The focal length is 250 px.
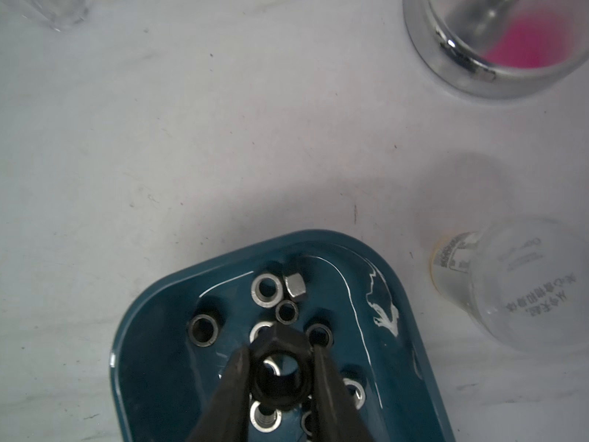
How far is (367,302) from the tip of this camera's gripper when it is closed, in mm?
101

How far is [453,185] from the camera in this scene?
0.647ft

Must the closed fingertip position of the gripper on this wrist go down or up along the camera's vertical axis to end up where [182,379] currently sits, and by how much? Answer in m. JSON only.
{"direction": "down", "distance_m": 0.057}

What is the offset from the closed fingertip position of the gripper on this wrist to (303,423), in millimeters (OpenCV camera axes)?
(10, 88, 87)

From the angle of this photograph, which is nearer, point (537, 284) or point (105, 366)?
point (537, 284)

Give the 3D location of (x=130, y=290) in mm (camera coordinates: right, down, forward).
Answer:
(-133, 52, 194)

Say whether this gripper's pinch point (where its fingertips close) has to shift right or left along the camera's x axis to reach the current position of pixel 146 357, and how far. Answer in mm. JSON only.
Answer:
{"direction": "left", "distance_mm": 87}

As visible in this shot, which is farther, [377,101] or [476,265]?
[377,101]

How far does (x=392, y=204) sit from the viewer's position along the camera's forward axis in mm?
197

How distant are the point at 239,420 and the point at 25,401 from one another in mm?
252

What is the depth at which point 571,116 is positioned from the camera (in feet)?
0.65

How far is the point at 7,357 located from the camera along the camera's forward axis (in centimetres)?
19.0

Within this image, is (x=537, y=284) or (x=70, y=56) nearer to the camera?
(x=537, y=284)

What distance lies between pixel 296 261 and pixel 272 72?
0.471 feet

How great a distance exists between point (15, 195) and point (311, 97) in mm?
258

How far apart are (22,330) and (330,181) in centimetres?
27.5

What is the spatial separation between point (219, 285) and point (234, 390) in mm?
128

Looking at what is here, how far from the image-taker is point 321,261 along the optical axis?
191 millimetres

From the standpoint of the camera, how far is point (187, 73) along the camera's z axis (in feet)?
0.66

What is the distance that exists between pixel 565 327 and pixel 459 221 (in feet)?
0.26

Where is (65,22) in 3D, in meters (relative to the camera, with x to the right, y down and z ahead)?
(-0.197, -0.159, 0.203)

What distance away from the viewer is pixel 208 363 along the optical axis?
190 millimetres

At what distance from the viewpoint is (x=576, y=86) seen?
200 mm

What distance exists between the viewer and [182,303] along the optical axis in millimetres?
173

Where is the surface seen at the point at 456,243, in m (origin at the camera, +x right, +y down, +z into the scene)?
(0.110, 0.014, 0.174)
